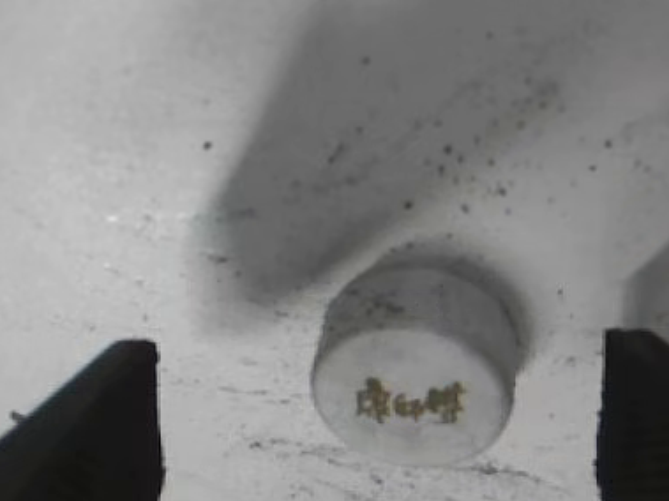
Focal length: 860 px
Query: Figure out the distance from the fingertips to the cap at (417, 362).
Result: 10 millimeters
